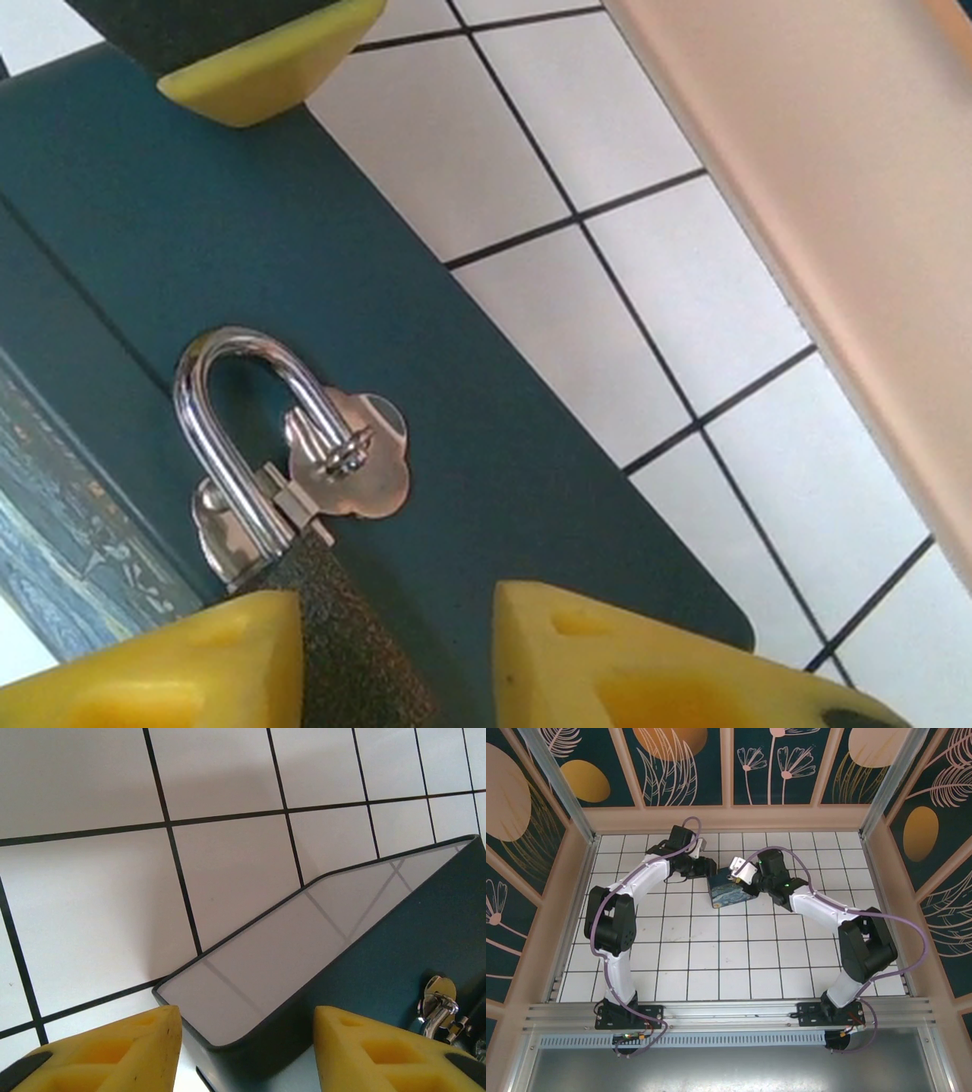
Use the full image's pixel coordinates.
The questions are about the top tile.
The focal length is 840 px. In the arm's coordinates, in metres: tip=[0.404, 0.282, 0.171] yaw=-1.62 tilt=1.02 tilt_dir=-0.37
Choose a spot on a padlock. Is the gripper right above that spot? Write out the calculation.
Padlock: at (356, 653)
Going straight down, the gripper lands at: (337, 646)
Error right in the image: about 0.003 m
Error up in the image: about -0.001 m
Image right, in the arm's axes = (cos(yaw), sin(yaw)) = (cos(-1.62), sin(-1.62)) = (-0.049, -0.999)
Image up, in the arm's axes = (-sin(yaw), cos(yaw)) = (0.999, -0.049)
Move = error right * image right + error up * image up = 0.003 * (-0.049, -0.999) + (-0.001) * (0.999, -0.049) = (-0.001, -0.003) m
Target = tip + move = (0.404, 0.282) + (-0.001, -0.003) = (0.403, 0.279) m
Distance to move = sqrt((-0.001)^2 + (-0.003)^2) = 0.003 m
Lined up (within 0.02 m)? 0.003 < 0.02, so yes
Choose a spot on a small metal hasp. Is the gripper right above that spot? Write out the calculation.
Small metal hasp: at (356, 466)
Going straight down, the gripper lands at: (337, 646)
Error right in the image: about 0.007 m
Error up in the image: about 0.027 m
Image right, in the arm's axes = (cos(yaw), sin(yaw)) = (cos(-1.62), sin(-1.62)) = (-0.049, -0.999)
Image up, in the arm's axes = (-sin(yaw), cos(yaw)) = (0.999, -0.049)
Move = error right * image right + error up * image up = 0.007 * (-0.049, -0.999) + 0.027 * (0.999, -0.049) = (0.027, -0.008) m
Target = tip + move = (0.404, 0.282) + (0.027, -0.008) = (0.431, 0.274) m
Distance to move = sqrt(0.027^2 + (-0.008)^2) = 0.028 m
Lined up (within 0.02 m)? 0.028 >= 0.02, so no
